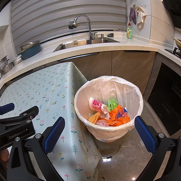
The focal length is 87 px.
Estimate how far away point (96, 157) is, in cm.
22.3
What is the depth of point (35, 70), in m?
0.489
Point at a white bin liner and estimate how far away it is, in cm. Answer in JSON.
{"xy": [113, 86], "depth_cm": 40.0}
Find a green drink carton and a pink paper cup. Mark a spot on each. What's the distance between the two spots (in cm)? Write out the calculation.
Green drink carton: pixel (112, 105), depth ≈ 43.0 cm
Pink paper cup: pixel (97, 104), depth ≈ 38.0 cm
Offset in the image plane ≈ 7.6 cm
Depth offset = 43.0 - 38.0 = 5.0 cm
Distance = √(offset in the image plane² + depth offset²) = √(7.6² + 5.0²) = 9.1 cm
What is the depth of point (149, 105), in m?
1.019
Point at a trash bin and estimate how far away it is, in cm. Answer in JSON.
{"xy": [139, 100], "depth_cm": 29.3}
